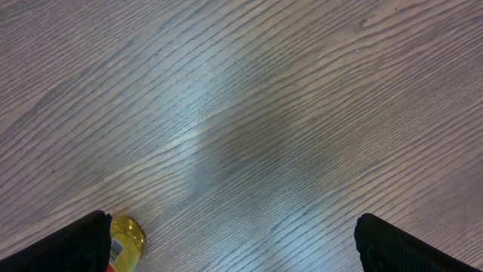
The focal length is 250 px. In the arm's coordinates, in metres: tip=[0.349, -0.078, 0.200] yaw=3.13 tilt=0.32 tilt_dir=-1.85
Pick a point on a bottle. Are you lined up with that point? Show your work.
Bottle: at (128, 238)
Going straight down, the gripper lands at: (225, 142)
Offset right in the picture ≈ -0.112 m
Offset up in the picture ≈ -0.105 m
Picture right, in the arm's axes = (cos(yaw), sin(yaw)) = (cos(3.13), sin(3.13)) = (-1.000, 0.012)
Picture up, in the arm's axes = (-sin(yaw), cos(yaw)) = (-0.012, -1.000)
Move = offset right × picture right + offset up × picture up = -0.112 × (-1.000, 0.012) + (-0.105) × (-0.012, -1.000) = (0.113, 0.104) m
Target = tip + move = (0.349, -0.078) + (0.113, 0.104) = (0.462, 0.026) m
Distance to move = √(0.113² + 0.104²) = 0.154 m
Lined up (within 0.02 m)? 0.154 ≥ 0.02, so no
